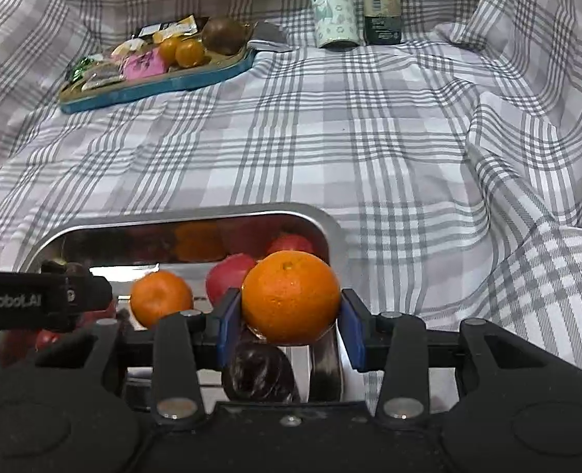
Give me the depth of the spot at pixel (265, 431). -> approximately 0.055 metres
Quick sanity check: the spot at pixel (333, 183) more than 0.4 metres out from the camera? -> no
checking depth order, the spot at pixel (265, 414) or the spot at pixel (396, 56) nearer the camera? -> the spot at pixel (265, 414)
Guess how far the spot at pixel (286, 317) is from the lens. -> approximately 0.128 metres
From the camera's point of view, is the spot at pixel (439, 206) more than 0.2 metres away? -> yes
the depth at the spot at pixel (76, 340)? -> approximately 0.077 metres
